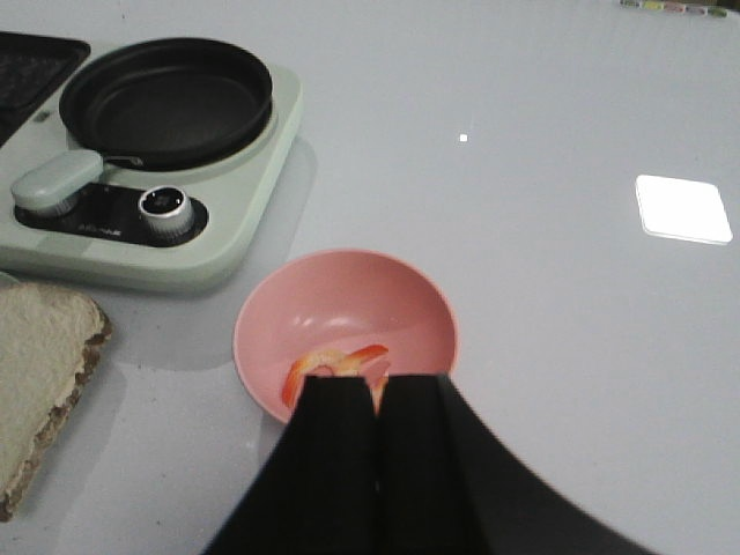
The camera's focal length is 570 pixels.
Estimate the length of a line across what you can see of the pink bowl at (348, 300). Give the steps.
Actual size: about 13.2 cm
Opposite edges: (234, 357), (442, 293)
Apparent size = sqrt((442 - 234)^2 + (357 - 293)^2) = 218 px
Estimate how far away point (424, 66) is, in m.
0.637
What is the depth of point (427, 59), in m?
0.646
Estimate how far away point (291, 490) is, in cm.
8.1
